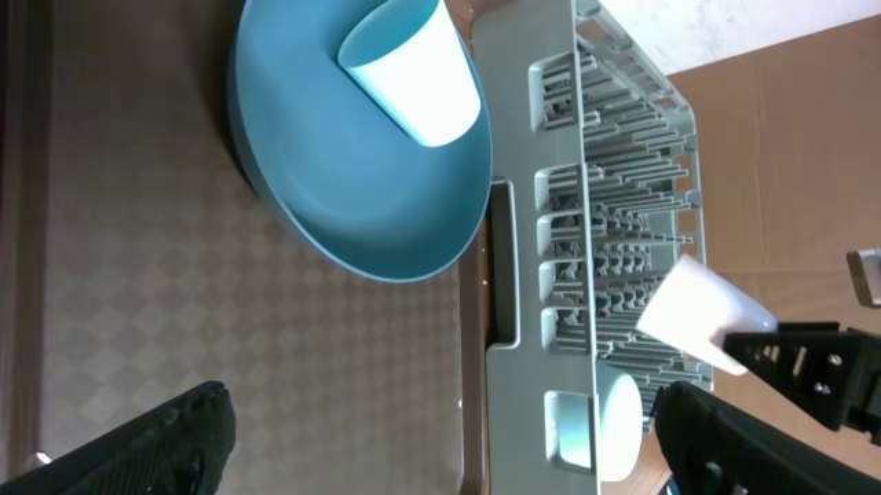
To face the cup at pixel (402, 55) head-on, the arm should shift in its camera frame up.
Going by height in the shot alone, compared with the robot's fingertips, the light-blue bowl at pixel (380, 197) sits higher.
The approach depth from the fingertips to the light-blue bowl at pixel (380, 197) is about 23.3 cm.
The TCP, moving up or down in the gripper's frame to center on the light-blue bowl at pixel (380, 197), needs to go 3.6 cm down.
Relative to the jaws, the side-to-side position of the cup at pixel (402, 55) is 2.5 cm to the left.
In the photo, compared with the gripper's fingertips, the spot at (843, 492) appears lower.
